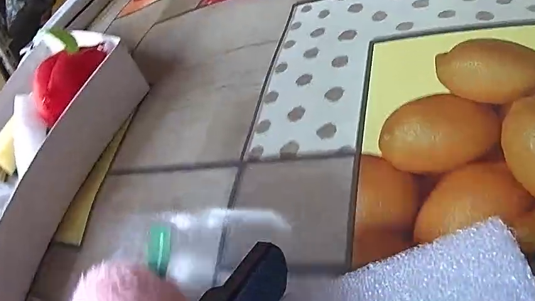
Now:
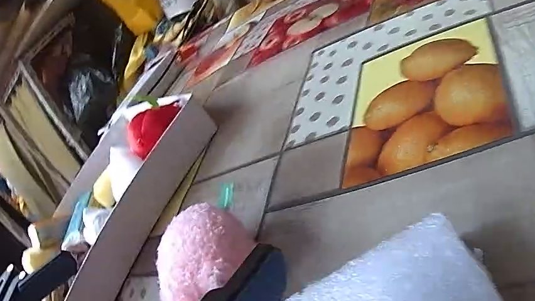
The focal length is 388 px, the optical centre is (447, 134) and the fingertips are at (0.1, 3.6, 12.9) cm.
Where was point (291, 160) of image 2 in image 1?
[258, 183]
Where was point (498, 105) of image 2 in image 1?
out of view
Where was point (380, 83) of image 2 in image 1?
[405, 87]
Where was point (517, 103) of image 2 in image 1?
out of view
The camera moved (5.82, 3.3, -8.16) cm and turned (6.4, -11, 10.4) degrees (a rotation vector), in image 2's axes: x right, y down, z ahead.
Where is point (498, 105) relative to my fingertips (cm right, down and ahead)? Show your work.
Same point in image 1: out of view, so can't triangulate
Depth by eye ~ 19.9 cm
Right of the camera = (x - centre x) * depth / focal length = (498 - 447) * 19.9 / 388 = 2.6 cm
Down from the camera = (y - centre y) * depth / focal length = (105 - 134) * 19.9 / 388 = -1.5 cm
Offset = (right, down, depth) - fingertips = (2.6, -1.5, 19.9) - (0.1, 3.6, 12.9) = (2.5, -5.1, 7.0) cm
Is that point where the fingertips would close? no
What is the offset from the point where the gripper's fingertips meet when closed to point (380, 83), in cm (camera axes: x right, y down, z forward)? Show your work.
Same point in image 1: (405, 87)
Lens distortion: small
Corrected for the turn = (405, 87) rotated by (-6.4, 11, -10.4) degrees = (476, 132)
Disparity in x = 476 - 380 = 96 px
Pixels from centre = 476 - 447 = 29 px
Depth = (focal length * move right - pixels from centre * move ahead) / disparity = (388 * 5.82 - 29 * (-8.16)) / 96 = (2258.16 - (-236.64)) / 96 = 2494.8 / 96 = 26.0 cm
Right of the camera = (x - centre x) * depth / focal length = (380 - 447) * 26.0 / 388 = -4.5 cm
Down from the camera = (y - centre y) * depth / focal length = (83 - 134) * 26.0 / 388 = -3.4 cm
Offset = (right, down, depth) - fingertips = (-4.5, -3.4, 26.0) - (0.1, 3.6, 12.9) = (-4.6, -7.0, 13.1) cm
Is that point where the fingertips would close? no
